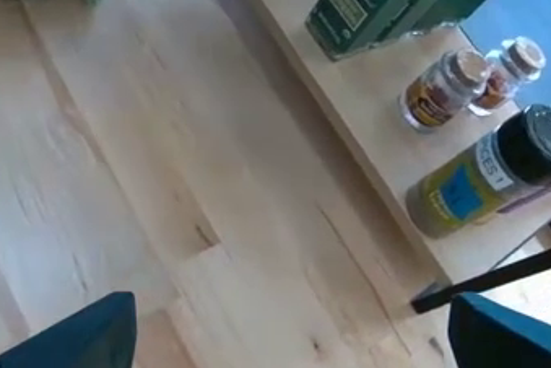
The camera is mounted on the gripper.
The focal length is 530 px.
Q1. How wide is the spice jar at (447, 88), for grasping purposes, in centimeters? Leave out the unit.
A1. 3.8

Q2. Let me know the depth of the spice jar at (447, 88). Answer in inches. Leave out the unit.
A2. 14.8

